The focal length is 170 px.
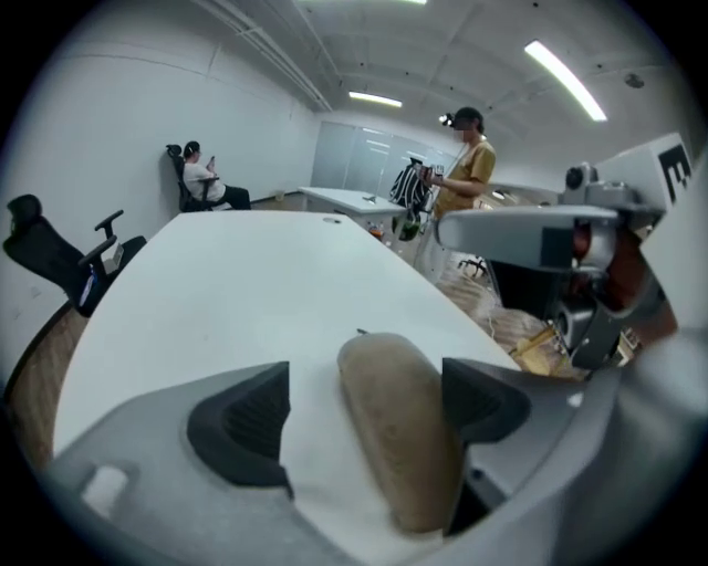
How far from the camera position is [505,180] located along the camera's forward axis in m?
3.35

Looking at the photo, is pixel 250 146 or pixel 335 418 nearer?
pixel 335 418

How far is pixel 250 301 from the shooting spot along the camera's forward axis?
19.5cm

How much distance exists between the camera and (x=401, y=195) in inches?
51.72

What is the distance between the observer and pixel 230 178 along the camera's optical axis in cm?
201.8

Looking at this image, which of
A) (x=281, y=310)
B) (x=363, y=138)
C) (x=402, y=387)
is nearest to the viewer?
(x=402, y=387)

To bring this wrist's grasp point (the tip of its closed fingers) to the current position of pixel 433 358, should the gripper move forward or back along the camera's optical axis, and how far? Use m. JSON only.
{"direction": "forward", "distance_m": 0.082}

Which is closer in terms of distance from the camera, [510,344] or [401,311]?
[401,311]

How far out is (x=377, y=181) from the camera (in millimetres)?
4360

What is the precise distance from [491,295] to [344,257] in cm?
263.1

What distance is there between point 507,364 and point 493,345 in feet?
0.13

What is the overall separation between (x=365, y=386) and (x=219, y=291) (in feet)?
0.74

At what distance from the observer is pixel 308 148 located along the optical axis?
12.347 feet

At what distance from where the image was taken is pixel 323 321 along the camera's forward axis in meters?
0.21

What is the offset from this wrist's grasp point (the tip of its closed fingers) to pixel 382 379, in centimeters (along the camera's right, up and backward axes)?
(0.6, -1.3, 0.9)

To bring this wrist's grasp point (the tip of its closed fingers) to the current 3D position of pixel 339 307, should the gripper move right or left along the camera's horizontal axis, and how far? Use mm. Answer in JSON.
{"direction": "left", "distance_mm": 40}

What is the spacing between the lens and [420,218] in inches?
56.22

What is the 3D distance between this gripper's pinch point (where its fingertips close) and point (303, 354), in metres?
0.09

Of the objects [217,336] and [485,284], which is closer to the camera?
[217,336]

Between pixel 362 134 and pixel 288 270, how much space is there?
17.178ft

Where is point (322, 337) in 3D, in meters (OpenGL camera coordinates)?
(-0.045, -0.067, -0.185)

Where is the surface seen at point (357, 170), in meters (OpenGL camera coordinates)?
(-0.103, 3.117, -4.250)

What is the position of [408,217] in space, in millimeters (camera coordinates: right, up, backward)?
(433, 579, -1448)

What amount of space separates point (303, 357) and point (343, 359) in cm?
5.8

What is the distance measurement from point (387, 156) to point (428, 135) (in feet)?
4.25

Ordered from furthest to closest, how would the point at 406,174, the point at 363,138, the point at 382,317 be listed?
the point at 363,138 > the point at 406,174 > the point at 382,317

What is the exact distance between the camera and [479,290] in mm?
2116
